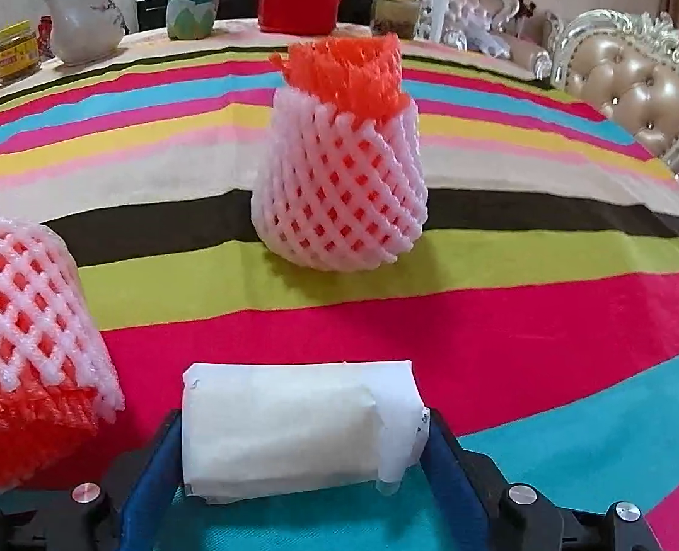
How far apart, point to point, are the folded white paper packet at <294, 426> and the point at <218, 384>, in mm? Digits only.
26
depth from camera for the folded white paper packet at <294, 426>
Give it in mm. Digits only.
98
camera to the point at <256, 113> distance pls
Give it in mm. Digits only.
294
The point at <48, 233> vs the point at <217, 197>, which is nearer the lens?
point at <48, 233>
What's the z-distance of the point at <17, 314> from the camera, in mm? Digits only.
73
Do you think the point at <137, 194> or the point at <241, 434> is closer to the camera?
point at <241, 434>
